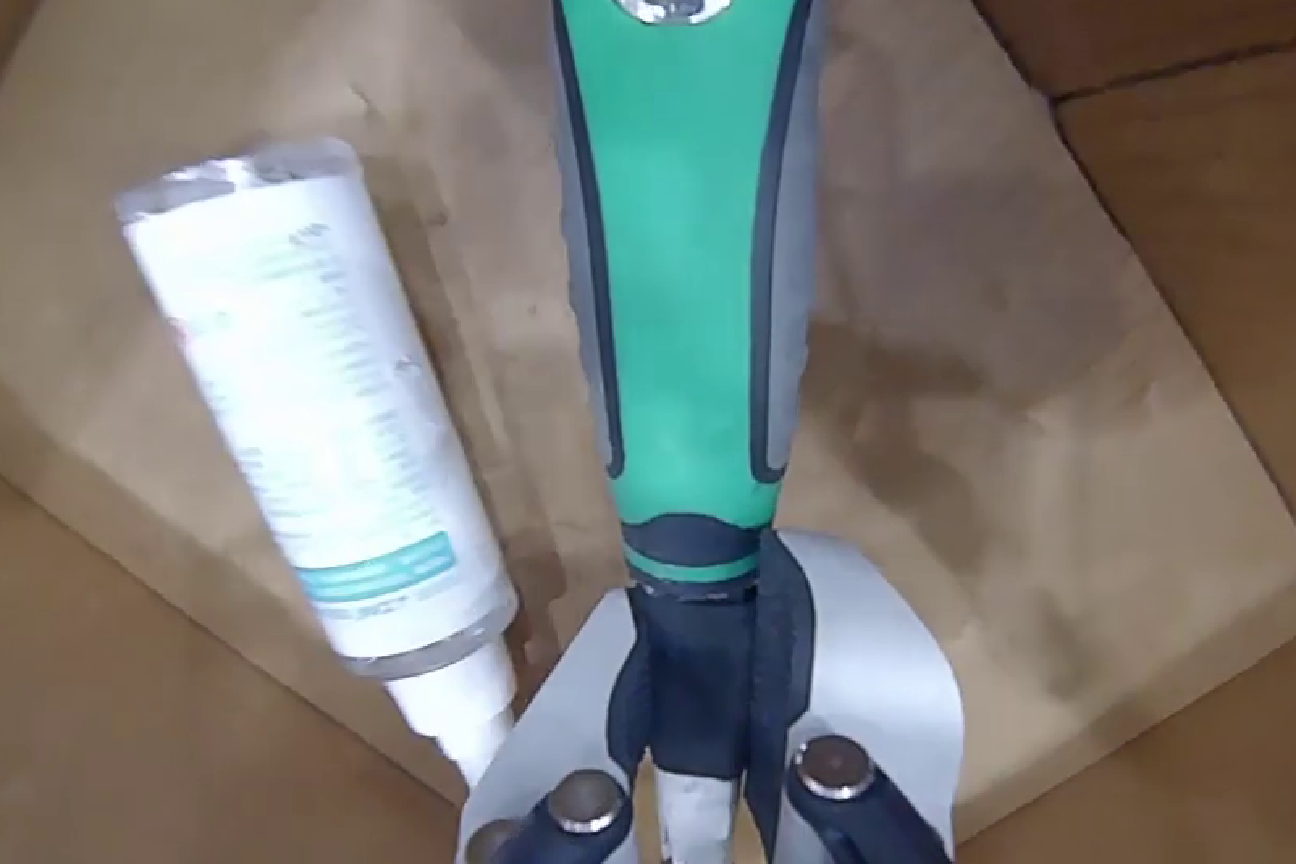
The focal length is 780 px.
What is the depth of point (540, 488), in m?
0.18
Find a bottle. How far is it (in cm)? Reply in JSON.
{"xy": [265, 257], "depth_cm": 12.8}
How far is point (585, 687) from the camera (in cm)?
10.3
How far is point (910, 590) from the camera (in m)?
0.19
